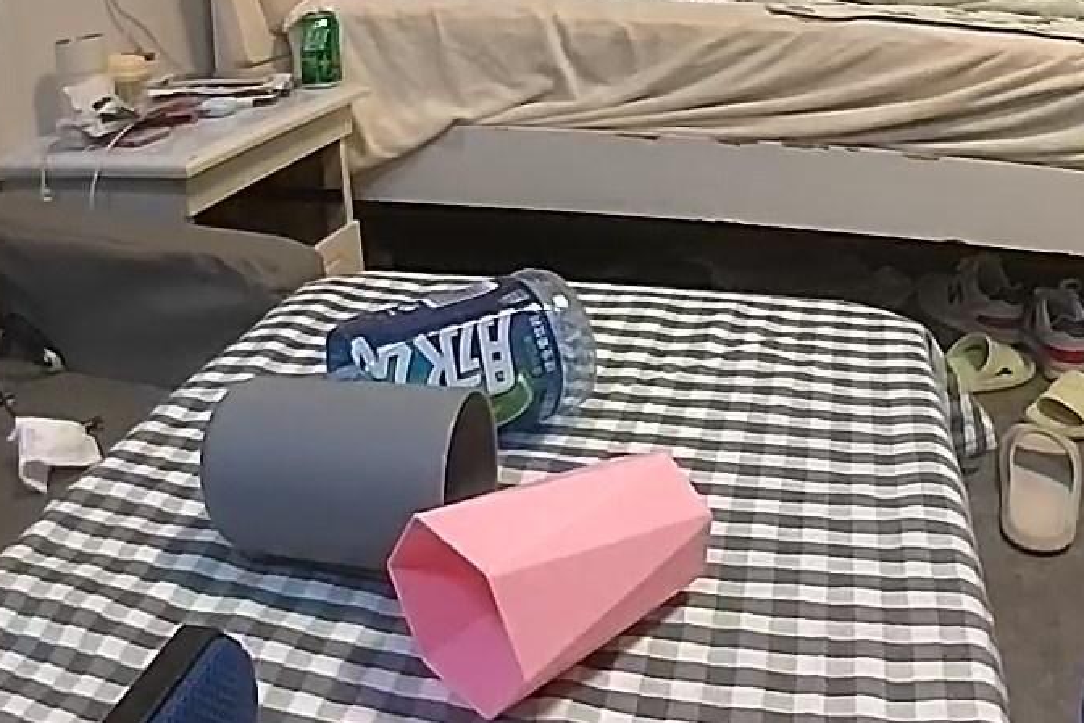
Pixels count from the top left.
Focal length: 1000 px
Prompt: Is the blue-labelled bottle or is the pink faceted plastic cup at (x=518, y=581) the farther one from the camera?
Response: The blue-labelled bottle

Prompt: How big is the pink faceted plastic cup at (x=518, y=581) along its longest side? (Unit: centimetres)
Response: Roughly 10.8 centimeters

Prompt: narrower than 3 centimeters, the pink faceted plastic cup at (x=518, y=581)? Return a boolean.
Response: False

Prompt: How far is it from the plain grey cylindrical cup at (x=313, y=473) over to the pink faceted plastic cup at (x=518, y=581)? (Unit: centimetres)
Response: Roughly 10.1 centimeters

